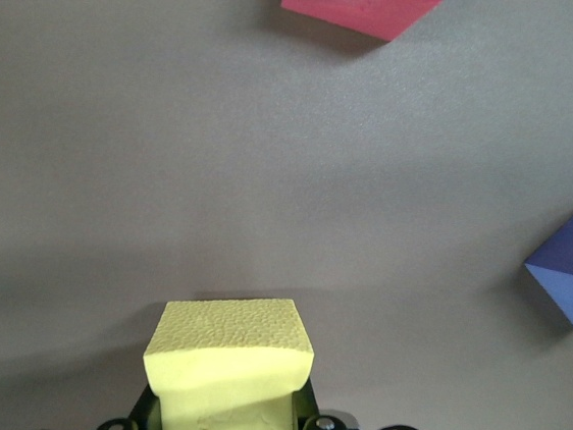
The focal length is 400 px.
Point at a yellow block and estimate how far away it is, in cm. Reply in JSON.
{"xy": [227, 362], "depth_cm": 13.1}
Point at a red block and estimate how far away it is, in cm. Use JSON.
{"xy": [383, 19], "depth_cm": 18.0}
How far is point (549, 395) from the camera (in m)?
0.244
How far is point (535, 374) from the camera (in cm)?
24.1
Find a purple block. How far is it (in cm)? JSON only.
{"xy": [554, 264], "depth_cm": 21.1}
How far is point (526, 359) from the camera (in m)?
0.238
